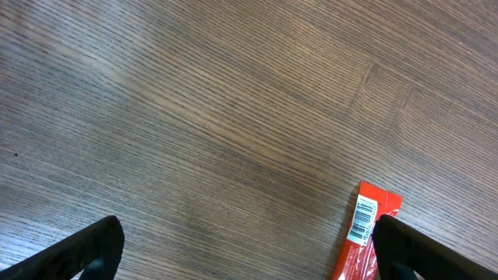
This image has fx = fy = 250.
[request] Is the red stick pack near (377, 202) on the gripper's right or left side?
[reply] Right
